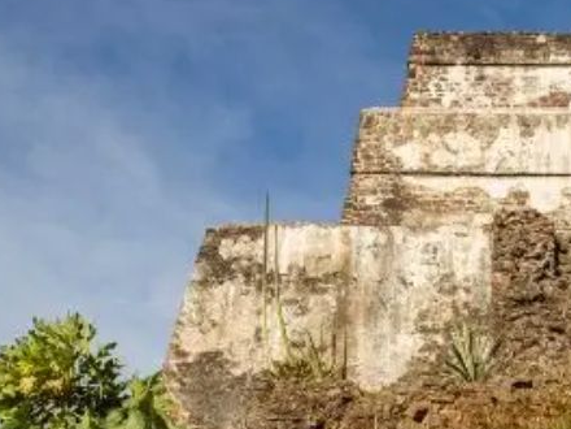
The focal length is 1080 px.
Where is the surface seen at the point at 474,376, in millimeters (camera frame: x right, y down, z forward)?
(1631, 1391, 9150)

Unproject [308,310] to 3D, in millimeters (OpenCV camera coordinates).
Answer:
(232, 914, 10357)

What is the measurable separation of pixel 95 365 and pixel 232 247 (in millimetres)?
6895

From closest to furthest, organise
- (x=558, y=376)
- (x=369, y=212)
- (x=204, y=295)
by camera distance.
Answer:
(x=558, y=376) < (x=204, y=295) < (x=369, y=212)

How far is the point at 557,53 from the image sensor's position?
14.6m

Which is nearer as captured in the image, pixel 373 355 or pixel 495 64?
pixel 373 355

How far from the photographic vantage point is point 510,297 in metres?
9.95

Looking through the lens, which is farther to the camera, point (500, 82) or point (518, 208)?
point (500, 82)

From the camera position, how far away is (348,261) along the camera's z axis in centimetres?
1063

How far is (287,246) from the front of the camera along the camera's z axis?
10.8 m

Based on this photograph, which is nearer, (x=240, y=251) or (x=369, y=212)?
(x=240, y=251)

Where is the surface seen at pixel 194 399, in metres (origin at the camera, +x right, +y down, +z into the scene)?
(-0.81, 1.68, 9.89)

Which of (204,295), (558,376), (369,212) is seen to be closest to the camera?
(558,376)

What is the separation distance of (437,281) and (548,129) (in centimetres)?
387

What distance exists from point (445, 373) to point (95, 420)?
6589 mm

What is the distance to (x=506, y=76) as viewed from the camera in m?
14.6

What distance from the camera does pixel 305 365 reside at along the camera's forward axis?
32.0 feet

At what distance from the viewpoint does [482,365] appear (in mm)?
9291

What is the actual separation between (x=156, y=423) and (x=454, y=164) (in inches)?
455

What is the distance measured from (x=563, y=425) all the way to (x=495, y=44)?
324 inches

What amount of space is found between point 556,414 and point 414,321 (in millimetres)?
2441

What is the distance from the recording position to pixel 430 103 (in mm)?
14403

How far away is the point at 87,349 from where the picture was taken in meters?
3.98
